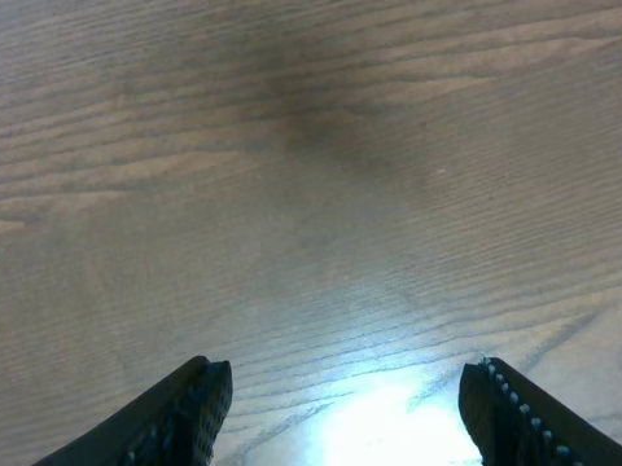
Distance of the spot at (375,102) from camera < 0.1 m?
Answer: Nope
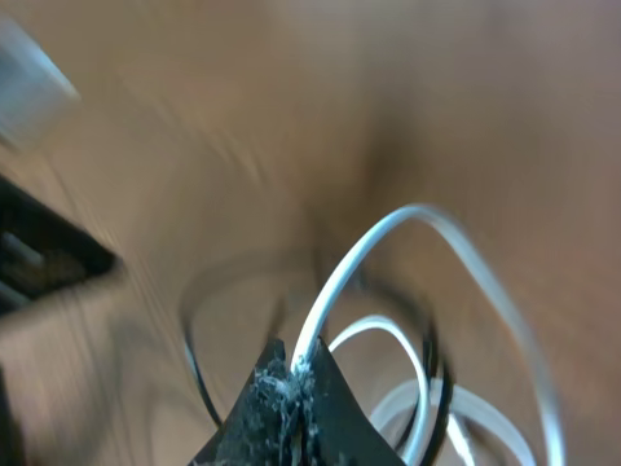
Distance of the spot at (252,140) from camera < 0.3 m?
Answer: Nope
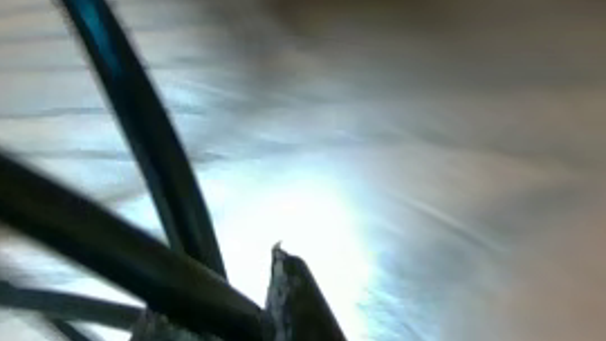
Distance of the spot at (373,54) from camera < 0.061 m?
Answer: Nope
